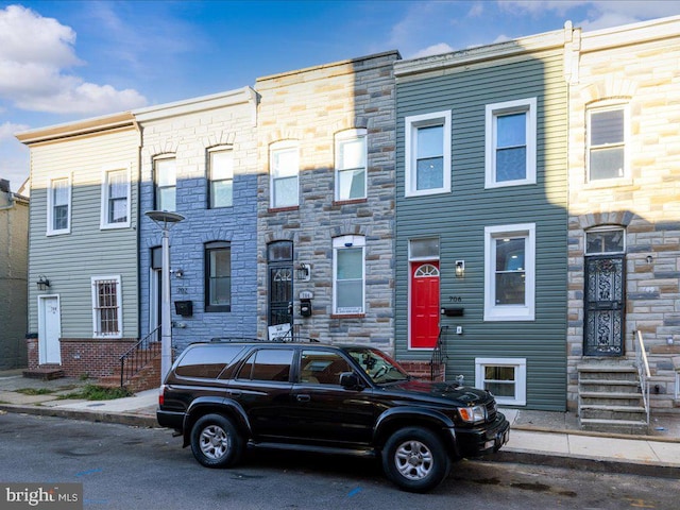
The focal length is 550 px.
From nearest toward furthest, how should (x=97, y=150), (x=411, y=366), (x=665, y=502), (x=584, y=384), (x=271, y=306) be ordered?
(x=665, y=502)
(x=584, y=384)
(x=411, y=366)
(x=271, y=306)
(x=97, y=150)

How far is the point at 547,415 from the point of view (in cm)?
1050

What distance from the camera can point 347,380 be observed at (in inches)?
267

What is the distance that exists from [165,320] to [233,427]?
4146mm

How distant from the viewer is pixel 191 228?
15016 mm

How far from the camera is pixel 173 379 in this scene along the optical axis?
7949mm

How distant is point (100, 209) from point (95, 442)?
910 centimetres

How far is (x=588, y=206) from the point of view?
10.9m

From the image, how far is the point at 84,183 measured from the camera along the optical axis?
16.8 meters

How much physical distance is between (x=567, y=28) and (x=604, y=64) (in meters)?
1.04

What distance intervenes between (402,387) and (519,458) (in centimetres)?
234

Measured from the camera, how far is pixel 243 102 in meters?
14.4

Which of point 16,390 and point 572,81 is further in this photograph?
point 16,390

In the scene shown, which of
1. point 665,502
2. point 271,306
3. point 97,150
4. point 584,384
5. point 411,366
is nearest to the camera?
point 665,502

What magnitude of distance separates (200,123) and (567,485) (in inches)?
489

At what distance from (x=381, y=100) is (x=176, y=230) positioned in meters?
6.64

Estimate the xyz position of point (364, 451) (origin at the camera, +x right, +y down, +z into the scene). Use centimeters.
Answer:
(31, 241, 677)

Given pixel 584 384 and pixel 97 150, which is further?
pixel 97 150

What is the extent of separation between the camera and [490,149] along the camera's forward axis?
11906mm

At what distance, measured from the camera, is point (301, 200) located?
13.7m

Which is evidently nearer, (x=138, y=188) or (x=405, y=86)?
(x=405, y=86)

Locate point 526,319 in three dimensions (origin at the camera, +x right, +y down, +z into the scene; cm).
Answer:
(385, 133, 1134)

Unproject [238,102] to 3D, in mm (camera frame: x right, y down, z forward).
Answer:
(-2677, -4023, 14492)
